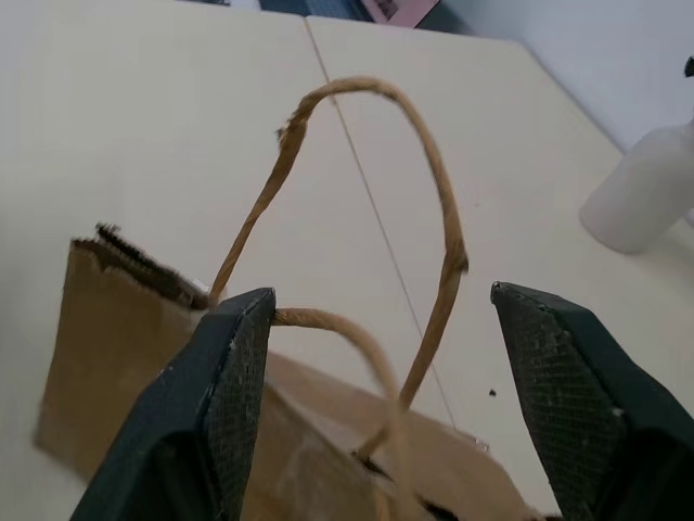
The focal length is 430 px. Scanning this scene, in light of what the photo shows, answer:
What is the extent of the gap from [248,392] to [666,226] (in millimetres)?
514

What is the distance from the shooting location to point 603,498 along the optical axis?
0.208ft

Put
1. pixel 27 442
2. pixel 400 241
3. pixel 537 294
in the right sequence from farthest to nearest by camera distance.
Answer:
pixel 400 241
pixel 27 442
pixel 537 294

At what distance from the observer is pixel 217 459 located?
64 mm

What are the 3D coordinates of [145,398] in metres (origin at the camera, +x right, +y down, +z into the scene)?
(-0.029, 0.021, 0.064)

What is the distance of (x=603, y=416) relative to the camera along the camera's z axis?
2.47 inches

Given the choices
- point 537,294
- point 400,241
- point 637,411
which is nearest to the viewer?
point 637,411

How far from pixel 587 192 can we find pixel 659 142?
0.124 m

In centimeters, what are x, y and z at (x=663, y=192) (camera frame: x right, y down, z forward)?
(31.3, -6.7, 41.3)

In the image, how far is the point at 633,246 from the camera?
0.459 m

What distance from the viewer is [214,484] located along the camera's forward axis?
6.5 cm

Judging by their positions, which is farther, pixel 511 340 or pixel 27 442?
pixel 27 442

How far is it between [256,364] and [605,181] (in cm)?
47.9

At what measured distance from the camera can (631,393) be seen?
0.063m

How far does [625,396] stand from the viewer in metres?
0.062

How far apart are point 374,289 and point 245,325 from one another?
0.264 metres

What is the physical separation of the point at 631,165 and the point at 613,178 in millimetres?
22

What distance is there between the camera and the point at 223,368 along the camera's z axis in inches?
2.69

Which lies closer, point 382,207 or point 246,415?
point 246,415

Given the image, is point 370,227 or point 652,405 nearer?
point 652,405

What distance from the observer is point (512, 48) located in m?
0.767

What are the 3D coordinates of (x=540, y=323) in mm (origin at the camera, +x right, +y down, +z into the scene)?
(38, 12, 82)

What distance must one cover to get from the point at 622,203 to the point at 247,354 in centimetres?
47.4
